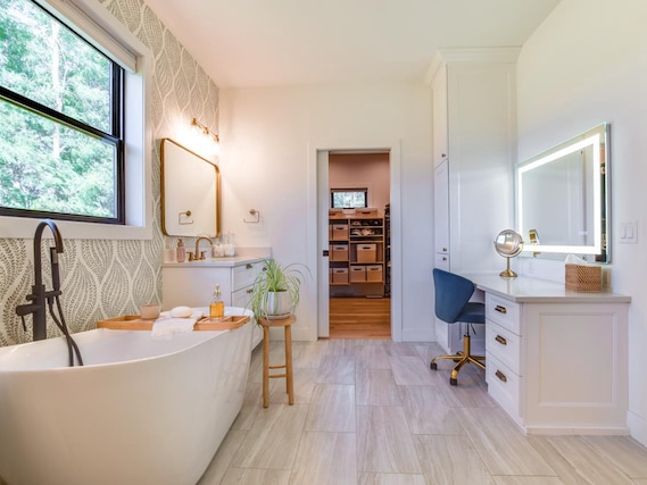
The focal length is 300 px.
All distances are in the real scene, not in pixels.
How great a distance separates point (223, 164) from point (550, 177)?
300 centimetres

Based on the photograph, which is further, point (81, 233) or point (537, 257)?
point (537, 257)

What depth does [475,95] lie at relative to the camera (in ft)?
8.72

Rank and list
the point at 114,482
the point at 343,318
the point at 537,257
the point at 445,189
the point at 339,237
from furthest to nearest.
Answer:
the point at 339,237 > the point at 343,318 > the point at 445,189 > the point at 537,257 > the point at 114,482

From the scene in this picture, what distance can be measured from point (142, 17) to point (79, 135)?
101cm

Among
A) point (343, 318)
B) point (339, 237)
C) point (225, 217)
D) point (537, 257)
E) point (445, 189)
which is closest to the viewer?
point (537, 257)

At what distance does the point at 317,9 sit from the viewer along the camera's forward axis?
2150mm

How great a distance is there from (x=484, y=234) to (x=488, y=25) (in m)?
1.65

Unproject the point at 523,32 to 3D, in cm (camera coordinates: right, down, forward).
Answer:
(161, -169, 239)

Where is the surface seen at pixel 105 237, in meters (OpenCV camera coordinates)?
(-1.26, -0.03, 1.77)

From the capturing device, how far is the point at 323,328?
10.8 ft

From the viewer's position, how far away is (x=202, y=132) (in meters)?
2.88

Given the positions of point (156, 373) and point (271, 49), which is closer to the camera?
point (156, 373)

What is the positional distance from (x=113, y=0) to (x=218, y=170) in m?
1.60

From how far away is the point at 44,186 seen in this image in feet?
5.07

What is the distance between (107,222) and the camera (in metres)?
1.93

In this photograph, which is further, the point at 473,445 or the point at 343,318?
the point at 343,318

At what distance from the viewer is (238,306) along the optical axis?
7.96ft

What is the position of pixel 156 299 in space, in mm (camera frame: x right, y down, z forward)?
(-1222, 417, 2232)

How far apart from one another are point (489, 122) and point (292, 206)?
2019mm

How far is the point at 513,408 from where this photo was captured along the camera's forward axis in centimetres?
168

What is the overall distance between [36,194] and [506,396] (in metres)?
2.75

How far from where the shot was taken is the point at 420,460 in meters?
1.39
